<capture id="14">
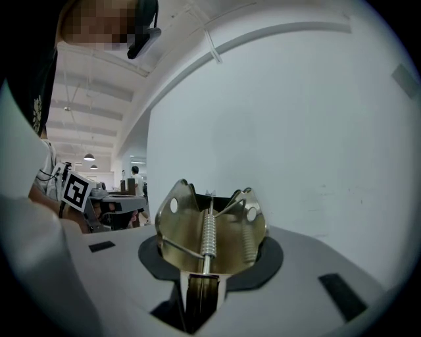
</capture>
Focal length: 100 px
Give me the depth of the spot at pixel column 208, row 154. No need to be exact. around 53 centimetres
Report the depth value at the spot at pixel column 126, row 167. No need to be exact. around 352 centimetres
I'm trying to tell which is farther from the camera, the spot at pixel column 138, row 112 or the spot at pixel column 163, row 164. the spot at pixel column 138, row 112
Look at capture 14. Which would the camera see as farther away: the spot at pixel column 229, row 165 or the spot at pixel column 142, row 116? the spot at pixel column 142, row 116
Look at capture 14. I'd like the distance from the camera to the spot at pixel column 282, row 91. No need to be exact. around 32 centimetres
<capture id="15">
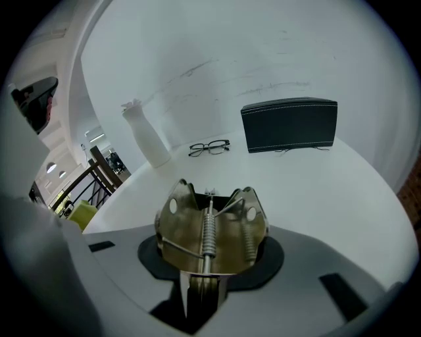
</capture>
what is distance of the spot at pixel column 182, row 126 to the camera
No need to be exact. around 42 centimetres
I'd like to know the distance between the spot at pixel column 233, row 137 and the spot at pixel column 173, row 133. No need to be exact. around 30 centimetres
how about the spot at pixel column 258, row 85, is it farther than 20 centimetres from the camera yep
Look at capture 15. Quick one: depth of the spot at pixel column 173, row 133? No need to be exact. around 45 centimetres
